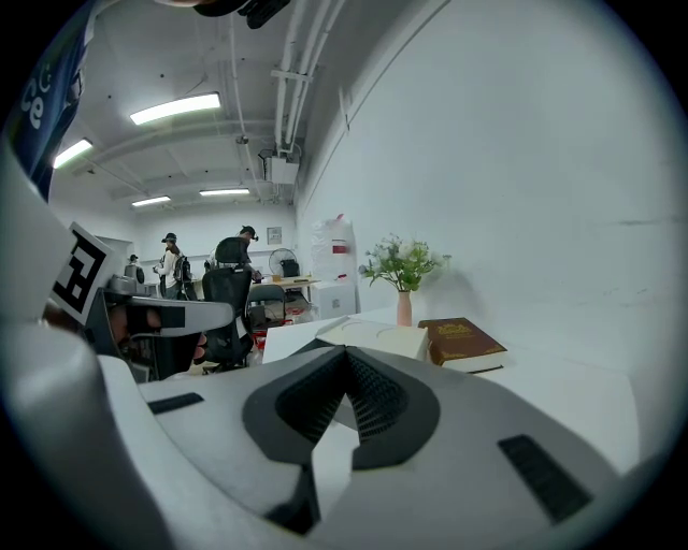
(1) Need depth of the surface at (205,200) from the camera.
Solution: Estimated at 151.4 inches.
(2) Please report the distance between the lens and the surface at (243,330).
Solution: Depth: 44.3 inches.
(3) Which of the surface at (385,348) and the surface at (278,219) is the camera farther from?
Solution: I think the surface at (278,219).
